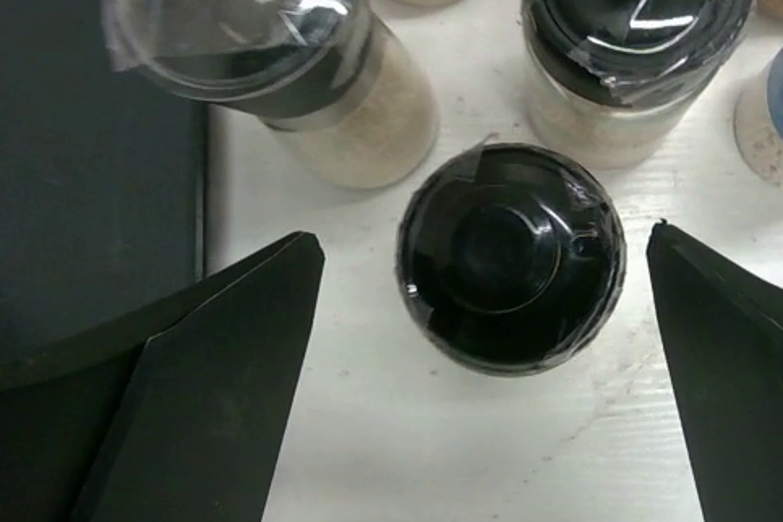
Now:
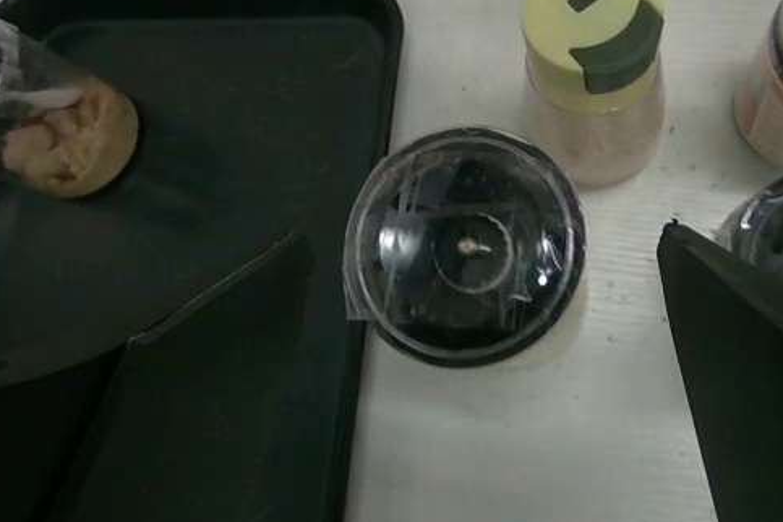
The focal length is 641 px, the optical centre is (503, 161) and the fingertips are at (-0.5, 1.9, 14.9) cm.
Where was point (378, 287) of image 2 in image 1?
[143, 26]
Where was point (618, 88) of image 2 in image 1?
out of view
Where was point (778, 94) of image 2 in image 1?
out of view
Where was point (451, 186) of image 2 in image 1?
out of view
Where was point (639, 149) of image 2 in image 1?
out of view
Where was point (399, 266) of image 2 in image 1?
[164, 4]
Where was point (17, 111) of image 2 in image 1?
out of view
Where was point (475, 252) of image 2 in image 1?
out of view
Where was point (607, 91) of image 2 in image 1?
out of view
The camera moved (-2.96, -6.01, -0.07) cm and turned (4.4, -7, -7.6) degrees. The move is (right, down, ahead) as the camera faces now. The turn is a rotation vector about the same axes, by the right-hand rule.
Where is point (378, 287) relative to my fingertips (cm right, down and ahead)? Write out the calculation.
Same point in image 1: (143, 26)
Lens distortion: small
Corrected for the turn = (143, 26) rotated by (-4.4, 7, 7.6) degrees = (260, 45)
Disparity in y = 45 − 287 = -242 px
Pixels from centre = 45 − 161 = -116 px
Depth = (focal length × move down − pixels from centre × move ahead) / disparity = (641 × (-6.01) − (-116) × (-0.07)) / (-242) = (-3852.41 − 8.12) / (-242) = -3860.53 / (-242) = 16.0 cm
Right of the camera = (x − centre x) × depth / focal length = (378 − 503) × 16.0 / 641 = -3.1 cm
Down from the camera = (y − centre y) × depth / focal length = (287 − 161) × 16.0 / 641 = 3.1 cm
From the fingertips = (right, down, depth) − fingertips = (-3.1, 3.1, 16.0) − (-0.5, 1.9, 14.9) = (-2.6, 1.2, 1.1) cm
Would the fingertips close on that exact spot? maybe
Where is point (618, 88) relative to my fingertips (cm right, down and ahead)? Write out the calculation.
Same point in image 1: out of view, so can't triangulate
Estimated depth ≈ 20.9 cm
Right of the camera = (x − centre x) × depth / focal length = (618 − 503) × 20.9 / 641 = 3.7 cm
Down from the camera = (y − centre y) × depth / focal length = (88 − 161) × 20.9 / 641 = -2.4 cm
From the fingertips = (right, down, depth) − fingertips = (3.7, -2.4, 20.9) − (-0.5, 1.9, 14.9) = (4.2, -4.3, 6.0) cm
Would the fingertips close on that exact spot? no
